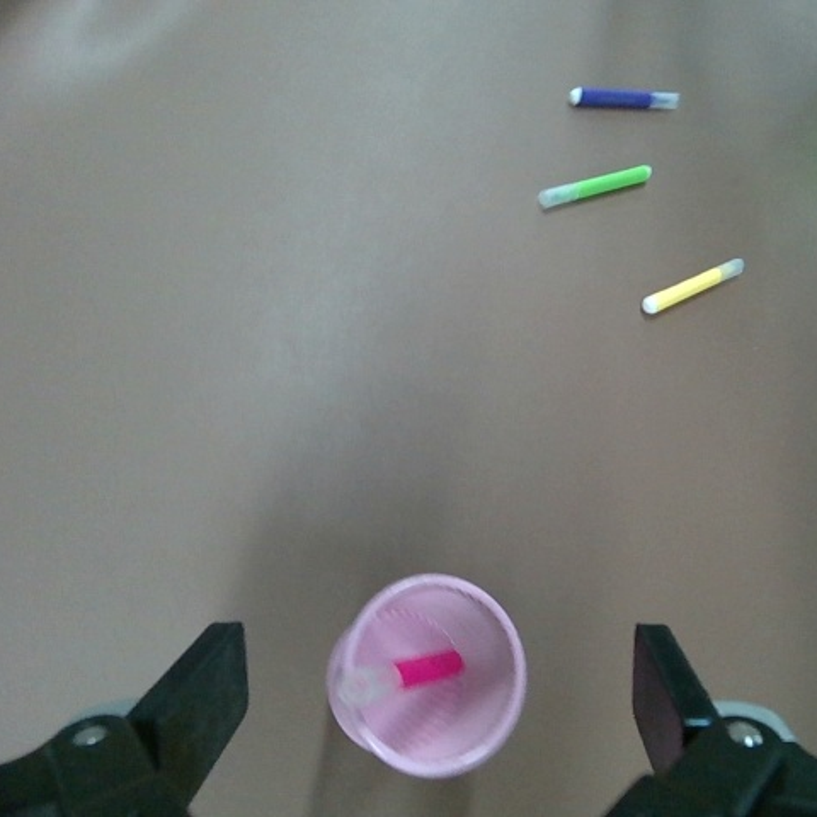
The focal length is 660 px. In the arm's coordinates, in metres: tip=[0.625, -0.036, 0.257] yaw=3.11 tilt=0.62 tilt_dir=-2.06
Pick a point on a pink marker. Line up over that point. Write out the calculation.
Pink marker: pixel (365, 685)
Spot straight below the gripper: (362, 700)
Offset right in the image ≈ 0.001 m
Offset up in the image ≈ 0.006 m
Image right, in the arm's axes = (cos(yaw), sin(yaw)) = (cos(3.11), sin(3.11)) = (-1.000, 0.032)
Image up, in the arm's axes = (-sin(yaw), cos(yaw)) = (-0.032, -1.000)
Move = offset right × image right + offset up × image up = 0.001 × (-1.000, 0.032) + 0.006 × (-0.032, -1.000) = (-0.001, -0.006) m
Target = tip + move = (0.625, -0.036) + (-0.001, -0.006) = (0.624, -0.042) m
Length of the move = √((-0.001)² + (-0.006)²) = 0.006 m
Already lined up (within 0.02 m)? 0.006 < 0.02, so yes
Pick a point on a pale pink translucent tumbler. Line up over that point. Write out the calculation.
Pale pink translucent tumbler: pixel (433, 731)
Spot straight below the gripper: (362, 700)
Offset right in the image ≈ 0.054 m
Offset up in the image ≈ -0.011 m
Image right, in the arm's axes = (cos(yaw), sin(yaw)) = (cos(3.11), sin(3.11)) = (-1.000, 0.032)
Image up, in the arm's axes = (-sin(yaw), cos(yaw)) = (-0.032, -1.000)
Move = offset right × image right + offset up × image up = 0.054 × (-1.000, 0.032) + (-0.011) × (-0.032, -1.000) = (-0.054, 0.013) m
Target = tip + move = (0.625, -0.036) + (-0.054, 0.013) = (0.571, -0.023) m
Length of the move = √((-0.054)² + 0.013²) = 0.056 m
Already lined up (within 0.02 m)? 0.056 ≥ 0.02, so no
